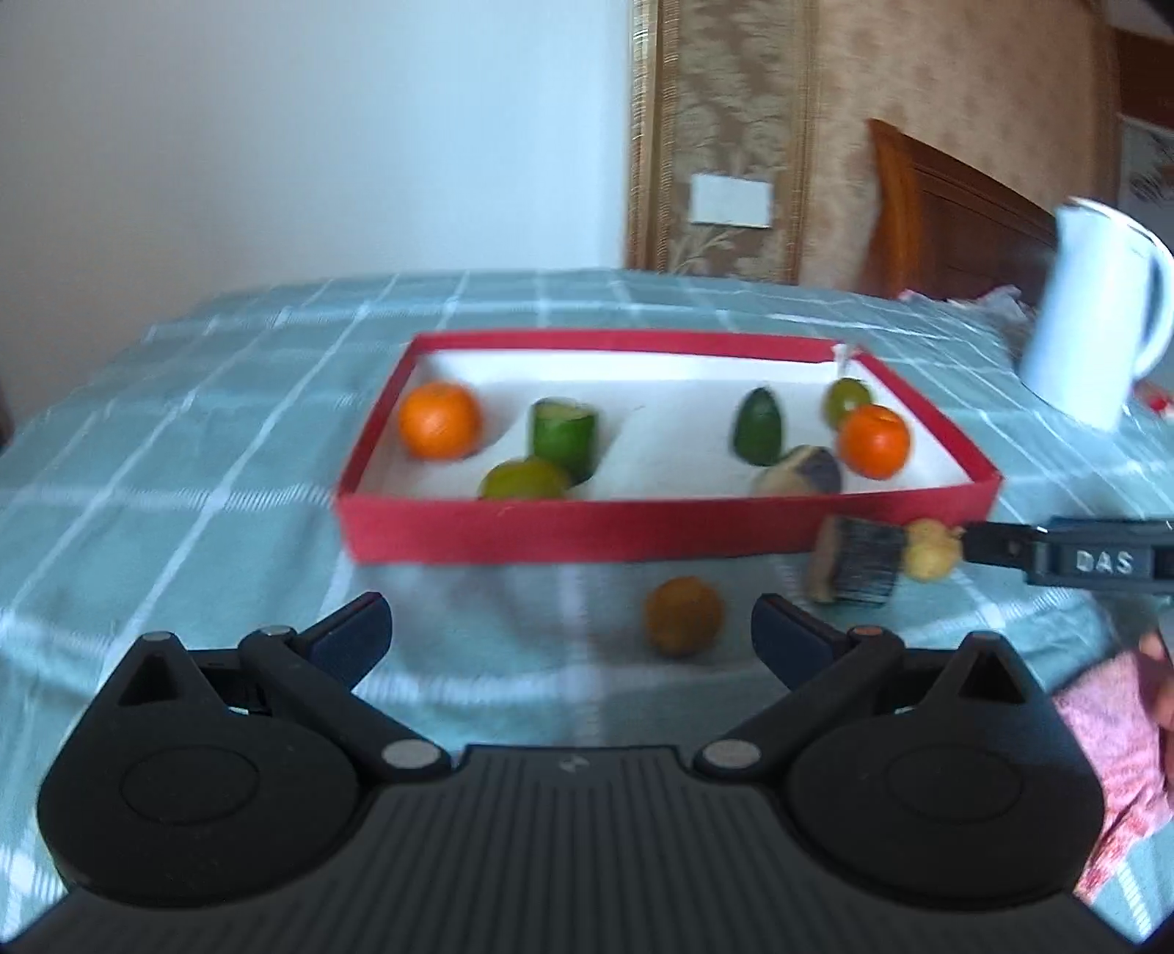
Input: If the picture stays fixed, which way must the frame move to put the red tray at [401, 511] in the centre, right or left? Format: JSON
Output: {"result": "left"}
Input: Moving the red tray at [401, 511] which way, left or right, would make it less off-centre in the picture? Format: JSON
Output: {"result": "right"}
